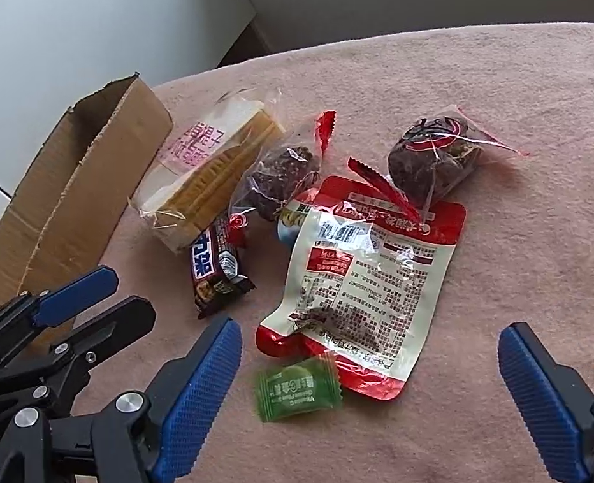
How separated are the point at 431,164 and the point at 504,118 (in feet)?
0.23

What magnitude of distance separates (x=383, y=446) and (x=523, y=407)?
0.251ft

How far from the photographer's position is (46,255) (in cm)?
26.1

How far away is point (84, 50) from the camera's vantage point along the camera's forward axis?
0.47m

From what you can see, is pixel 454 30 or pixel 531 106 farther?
pixel 454 30

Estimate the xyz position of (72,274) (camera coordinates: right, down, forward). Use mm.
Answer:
(-186, 29, 286)

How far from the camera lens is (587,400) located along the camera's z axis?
0.07 metres

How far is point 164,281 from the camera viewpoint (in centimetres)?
25.5

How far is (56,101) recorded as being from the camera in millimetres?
454

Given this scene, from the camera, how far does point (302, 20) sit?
759 mm

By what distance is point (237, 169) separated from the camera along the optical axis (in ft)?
0.76

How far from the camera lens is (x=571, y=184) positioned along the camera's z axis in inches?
6.19

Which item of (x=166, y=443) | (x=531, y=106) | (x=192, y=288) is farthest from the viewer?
(x=192, y=288)

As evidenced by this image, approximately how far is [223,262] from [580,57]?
0.26m

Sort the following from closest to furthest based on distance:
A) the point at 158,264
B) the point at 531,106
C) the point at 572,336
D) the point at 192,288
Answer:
the point at 572,336 → the point at 531,106 → the point at 192,288 → the point at 158,264

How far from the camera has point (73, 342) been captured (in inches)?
5.88

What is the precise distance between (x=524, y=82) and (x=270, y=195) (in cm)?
17.0

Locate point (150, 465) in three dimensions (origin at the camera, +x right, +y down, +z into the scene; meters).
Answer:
(-0.031, 0.044, 0.066)

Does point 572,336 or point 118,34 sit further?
point 118,34

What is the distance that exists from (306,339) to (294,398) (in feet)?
0.09

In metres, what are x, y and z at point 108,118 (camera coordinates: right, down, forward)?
(-0.229, -0.138, 0.411)

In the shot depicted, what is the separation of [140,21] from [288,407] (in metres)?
0.64

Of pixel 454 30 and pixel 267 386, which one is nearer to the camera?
pixel 267 386
